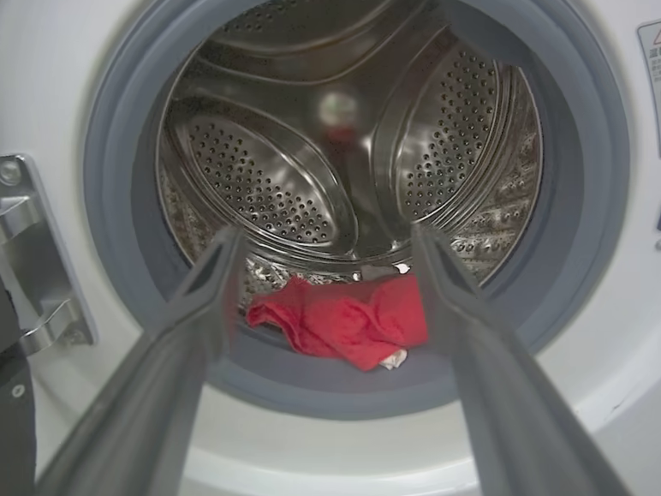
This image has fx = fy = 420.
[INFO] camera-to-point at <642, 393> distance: 32 cm
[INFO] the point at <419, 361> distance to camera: 36 cm
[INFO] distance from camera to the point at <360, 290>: 43 cm
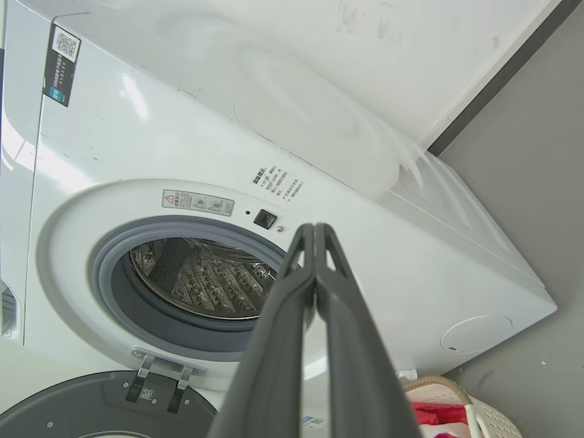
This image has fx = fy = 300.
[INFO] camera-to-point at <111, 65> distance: 26 cm
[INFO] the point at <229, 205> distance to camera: 36 cm
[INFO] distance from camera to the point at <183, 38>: 37 cm
